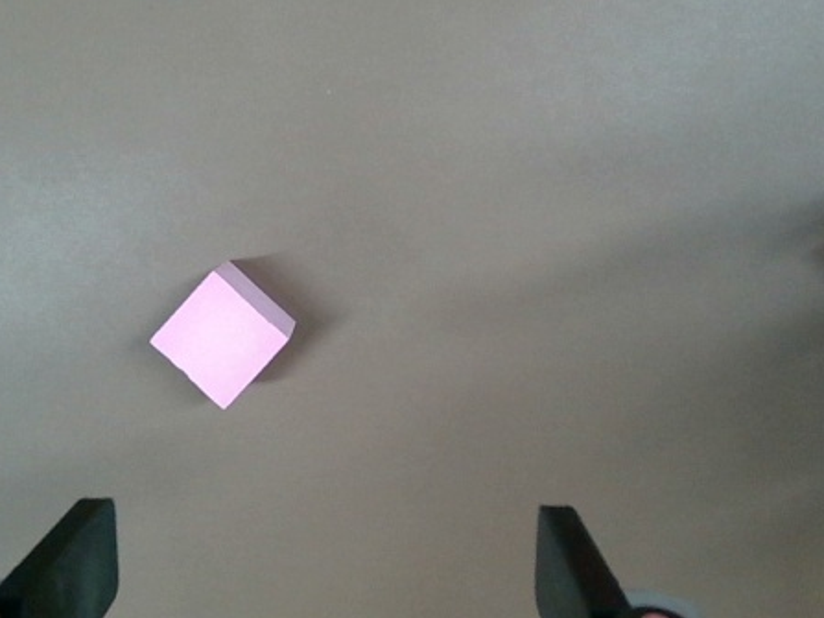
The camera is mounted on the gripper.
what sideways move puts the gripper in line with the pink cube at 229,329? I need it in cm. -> left: 7.6 cm
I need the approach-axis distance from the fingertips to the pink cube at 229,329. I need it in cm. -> ~26.8 cm
